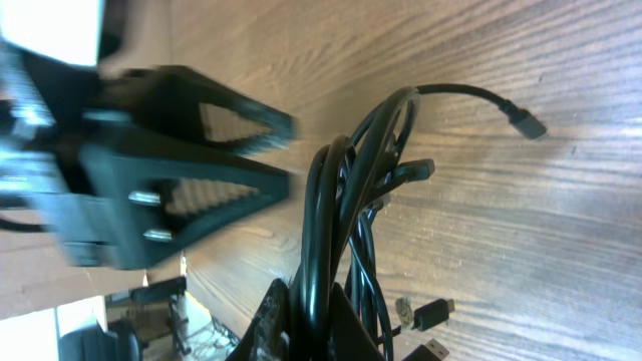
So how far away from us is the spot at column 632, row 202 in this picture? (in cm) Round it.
The camera is 23 centimeters from the spot at column 632, row 202.
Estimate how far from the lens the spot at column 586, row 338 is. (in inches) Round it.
The depth is 10 inches.
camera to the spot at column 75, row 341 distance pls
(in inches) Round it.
Its depth is about 115 inches.
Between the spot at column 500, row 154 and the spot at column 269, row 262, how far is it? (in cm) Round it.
Roughly 43 centimeters.
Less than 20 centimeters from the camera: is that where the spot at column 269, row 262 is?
No.
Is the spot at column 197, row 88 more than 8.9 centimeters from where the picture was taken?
Yes.
